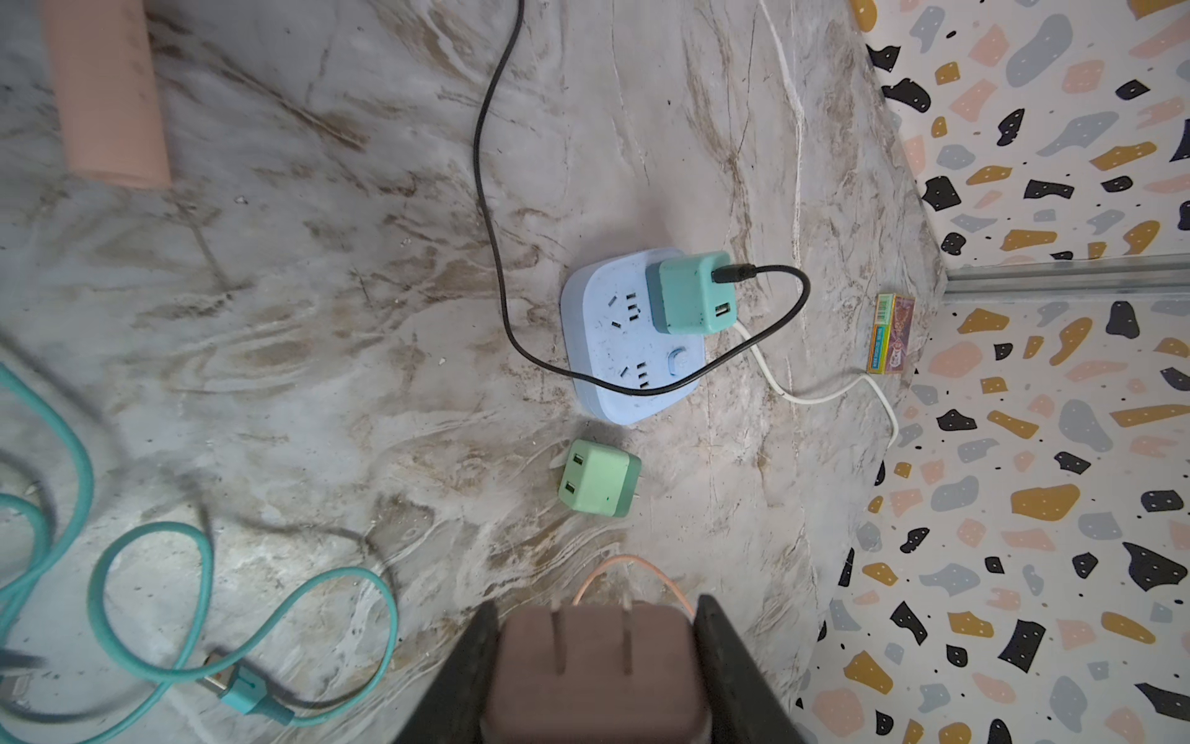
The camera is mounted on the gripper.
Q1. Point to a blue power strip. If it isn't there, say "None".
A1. (618,361)

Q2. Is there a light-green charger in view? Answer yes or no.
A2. Yes.

